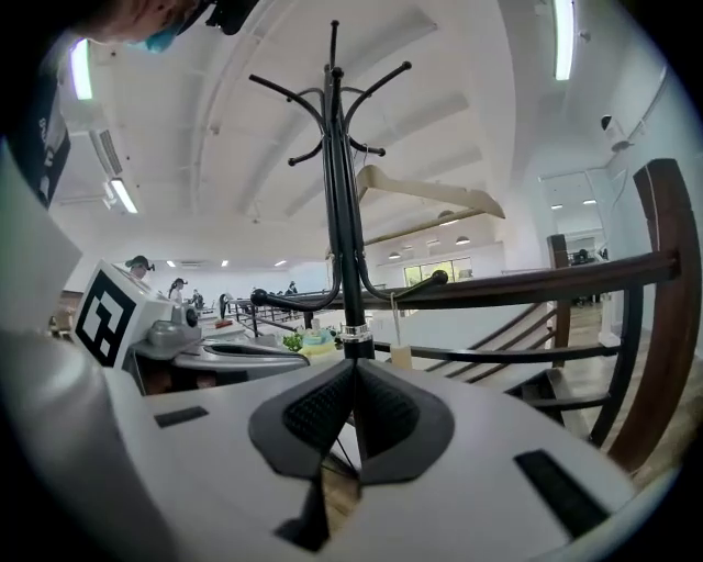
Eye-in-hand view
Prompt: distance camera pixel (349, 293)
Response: 24.6cm

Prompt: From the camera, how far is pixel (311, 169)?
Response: 305.6cm

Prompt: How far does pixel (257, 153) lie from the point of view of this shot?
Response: 229.6cm

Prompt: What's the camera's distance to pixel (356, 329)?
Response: 24.2cm

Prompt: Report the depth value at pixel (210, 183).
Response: 249.5cm

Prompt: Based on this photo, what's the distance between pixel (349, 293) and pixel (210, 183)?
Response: 422.7cm

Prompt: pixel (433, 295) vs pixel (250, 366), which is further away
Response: Pixel (433, 295)

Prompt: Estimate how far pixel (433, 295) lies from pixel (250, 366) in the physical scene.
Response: 49.8cm

